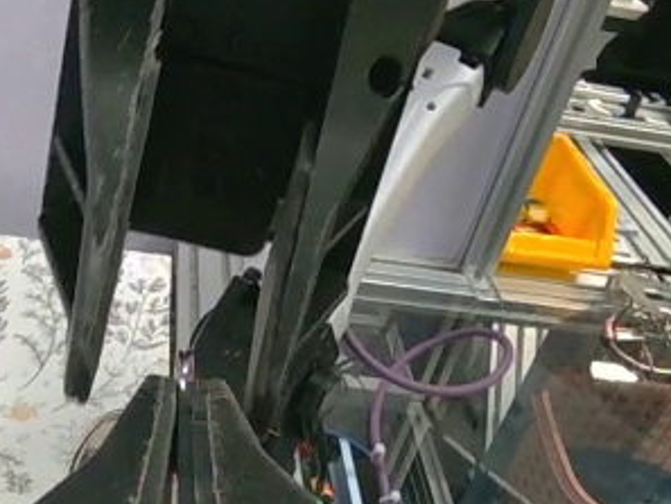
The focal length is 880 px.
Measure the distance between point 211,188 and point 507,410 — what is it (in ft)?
1.86

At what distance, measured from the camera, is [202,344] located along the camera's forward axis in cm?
51.4

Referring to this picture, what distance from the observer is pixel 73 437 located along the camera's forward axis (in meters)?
0.59

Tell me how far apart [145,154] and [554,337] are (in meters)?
0.69

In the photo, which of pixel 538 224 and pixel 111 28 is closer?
pixel 111 28

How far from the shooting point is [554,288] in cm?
93.4

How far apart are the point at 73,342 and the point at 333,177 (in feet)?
0.21

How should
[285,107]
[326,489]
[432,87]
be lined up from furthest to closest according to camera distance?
[326,489] > [432,87] > [285,107]

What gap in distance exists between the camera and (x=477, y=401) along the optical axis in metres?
0.75

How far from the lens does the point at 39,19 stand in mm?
718

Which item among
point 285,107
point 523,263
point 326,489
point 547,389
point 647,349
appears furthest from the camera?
point 523,263

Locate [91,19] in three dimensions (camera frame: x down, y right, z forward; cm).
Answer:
(-4.9, -5.2, 18.3)

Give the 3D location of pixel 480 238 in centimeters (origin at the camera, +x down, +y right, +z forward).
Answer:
(-1.3, 13.8, 89.3)

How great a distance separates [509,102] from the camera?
0.83 metres

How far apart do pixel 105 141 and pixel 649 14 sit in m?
1.55

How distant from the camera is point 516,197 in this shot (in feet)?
2.85

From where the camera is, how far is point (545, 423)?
2.457 feet

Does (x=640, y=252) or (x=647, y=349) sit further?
(x=640, y=252)

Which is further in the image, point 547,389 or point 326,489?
point 547,389

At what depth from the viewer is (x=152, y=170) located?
0.23m

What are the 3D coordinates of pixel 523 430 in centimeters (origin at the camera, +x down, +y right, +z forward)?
(14.4, 14.8, 73.2)

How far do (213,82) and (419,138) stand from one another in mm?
340

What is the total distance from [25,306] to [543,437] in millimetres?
432
